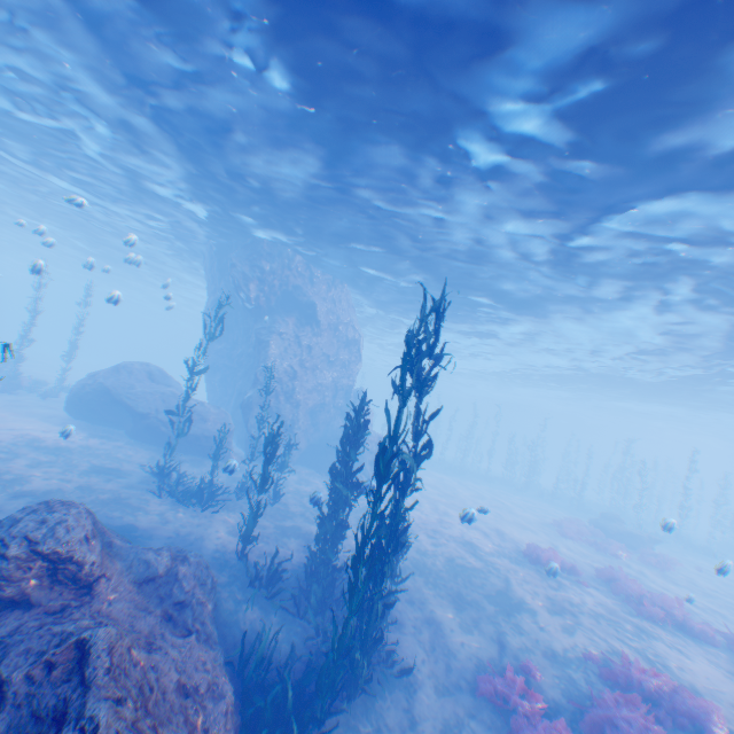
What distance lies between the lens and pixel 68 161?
1817 centimetres

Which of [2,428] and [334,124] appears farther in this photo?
[2,428]

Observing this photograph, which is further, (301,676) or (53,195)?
(53,195)

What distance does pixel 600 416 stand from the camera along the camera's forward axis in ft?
208

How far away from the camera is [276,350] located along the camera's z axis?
69.5ft

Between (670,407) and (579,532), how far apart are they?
2545cm

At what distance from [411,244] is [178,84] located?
10491mm

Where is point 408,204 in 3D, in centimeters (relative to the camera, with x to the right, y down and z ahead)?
(162, -629, 1423)

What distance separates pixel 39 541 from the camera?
5695 millimetres

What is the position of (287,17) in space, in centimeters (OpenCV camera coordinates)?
(-177, -777, 816)

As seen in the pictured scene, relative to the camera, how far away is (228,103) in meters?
11.3

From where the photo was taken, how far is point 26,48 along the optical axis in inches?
441

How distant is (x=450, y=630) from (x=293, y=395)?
1410cm

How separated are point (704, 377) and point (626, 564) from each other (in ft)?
51.0

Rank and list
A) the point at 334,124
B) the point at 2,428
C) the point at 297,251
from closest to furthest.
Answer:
the point at 334,124, the point at 2,428, the point at 297,251

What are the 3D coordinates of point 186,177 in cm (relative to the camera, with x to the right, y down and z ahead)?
(-821, -862, 1667)

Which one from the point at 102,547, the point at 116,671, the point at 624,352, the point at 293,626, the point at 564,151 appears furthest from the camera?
the point at 624,352

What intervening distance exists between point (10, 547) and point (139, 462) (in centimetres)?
1124

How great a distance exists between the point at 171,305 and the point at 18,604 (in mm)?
16470

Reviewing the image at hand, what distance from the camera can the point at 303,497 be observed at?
55.9 ft

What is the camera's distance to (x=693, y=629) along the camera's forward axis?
41.9ft

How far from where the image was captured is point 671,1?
20.3 ft

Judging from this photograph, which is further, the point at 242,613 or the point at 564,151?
the point at 564,151
